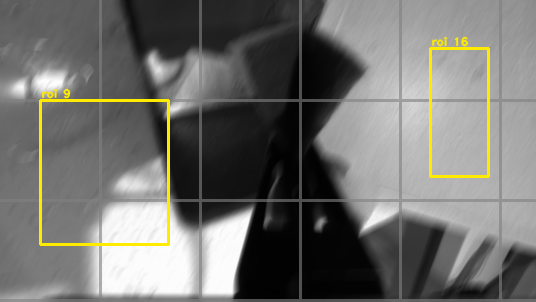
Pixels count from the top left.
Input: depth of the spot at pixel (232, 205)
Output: Somewhere near 23.4 centimeters.
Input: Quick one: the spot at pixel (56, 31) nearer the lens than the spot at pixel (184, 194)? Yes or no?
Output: yes
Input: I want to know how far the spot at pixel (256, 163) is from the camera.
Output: It's 29.1 centimeters away.
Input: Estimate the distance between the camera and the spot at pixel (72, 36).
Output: Estimated at 13.1 centimeters.
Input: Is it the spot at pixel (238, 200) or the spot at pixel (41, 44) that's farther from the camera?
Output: The spot at pixel (238, 200) lies farther out.
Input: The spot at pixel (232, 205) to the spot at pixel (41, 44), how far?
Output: That's roughly 16.2 centimeters.
